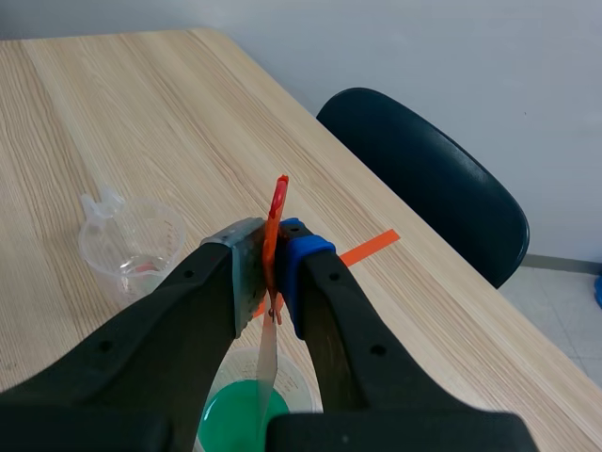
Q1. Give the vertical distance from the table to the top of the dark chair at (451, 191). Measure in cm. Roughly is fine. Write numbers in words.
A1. seven centimetres

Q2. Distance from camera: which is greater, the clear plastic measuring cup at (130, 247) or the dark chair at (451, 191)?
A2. the dark chair

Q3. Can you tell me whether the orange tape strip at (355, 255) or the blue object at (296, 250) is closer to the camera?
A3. the blue object

